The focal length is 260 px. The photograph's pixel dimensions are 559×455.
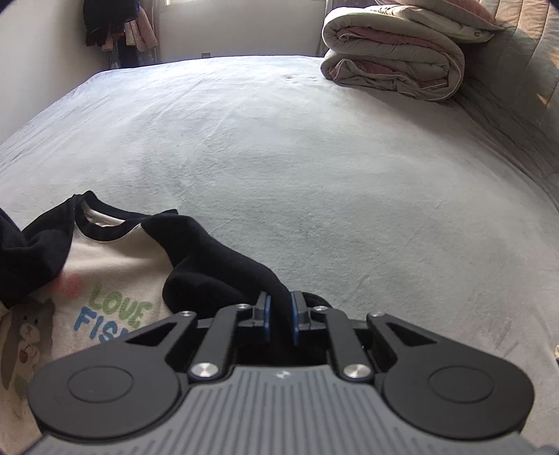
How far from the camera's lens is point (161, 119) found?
0.518 metres

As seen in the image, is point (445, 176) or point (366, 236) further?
point (445, 176)

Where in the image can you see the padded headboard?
[524,98]

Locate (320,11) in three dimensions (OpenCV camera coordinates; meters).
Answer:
(0.328, -1.879, 1.605)

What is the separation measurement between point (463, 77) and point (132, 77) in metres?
1.439

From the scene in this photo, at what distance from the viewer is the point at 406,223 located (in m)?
0.295

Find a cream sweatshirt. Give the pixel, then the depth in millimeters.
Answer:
(115,265), 232 millimeters

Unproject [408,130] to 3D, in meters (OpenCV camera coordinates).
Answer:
(0.277, -0.222, 0.491)

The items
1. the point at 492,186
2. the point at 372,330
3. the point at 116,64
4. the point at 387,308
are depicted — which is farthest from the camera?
the point at 116,64

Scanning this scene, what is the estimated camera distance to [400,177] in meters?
0.362

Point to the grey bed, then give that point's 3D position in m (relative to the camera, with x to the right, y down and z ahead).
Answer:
[314,168], at (0.047, -0.093, 0.370)

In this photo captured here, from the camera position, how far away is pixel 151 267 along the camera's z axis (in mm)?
241

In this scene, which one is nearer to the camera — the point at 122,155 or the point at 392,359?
the point at 392,359

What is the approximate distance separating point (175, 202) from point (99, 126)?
484 millimetres

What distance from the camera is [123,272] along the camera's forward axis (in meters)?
0.231

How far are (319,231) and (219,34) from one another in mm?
2424

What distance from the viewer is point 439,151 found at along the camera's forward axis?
16.96 inches

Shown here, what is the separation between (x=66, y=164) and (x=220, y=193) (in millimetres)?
406

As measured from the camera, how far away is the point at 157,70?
102.6 centimetres

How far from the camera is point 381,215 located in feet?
1.000
